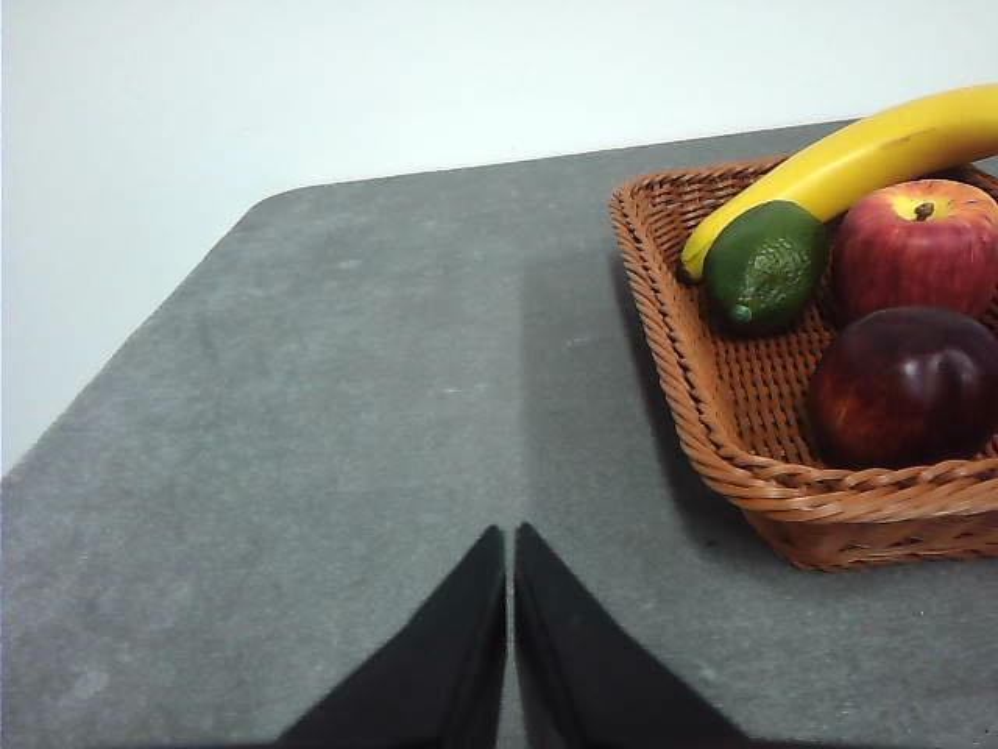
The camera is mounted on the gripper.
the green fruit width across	51 mm
